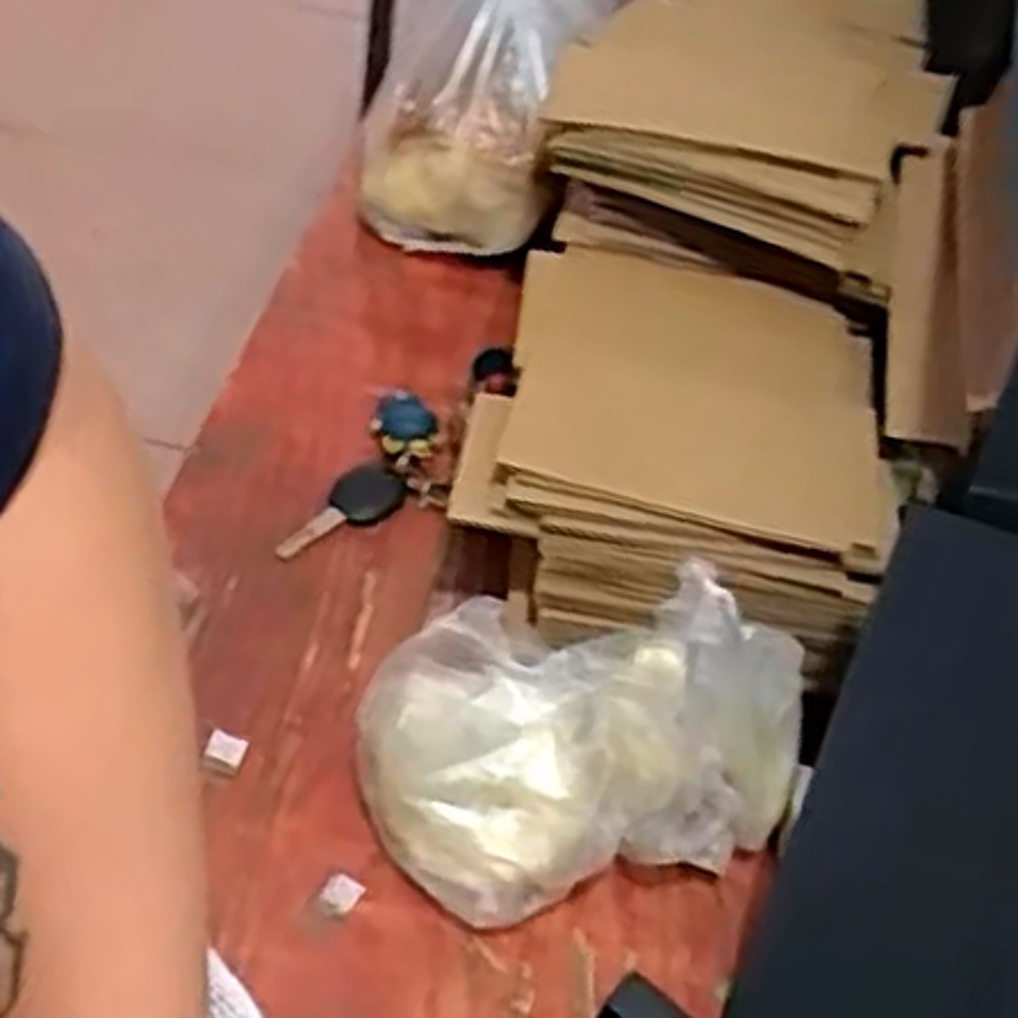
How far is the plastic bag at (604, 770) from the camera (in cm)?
50.8
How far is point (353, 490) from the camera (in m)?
0.664
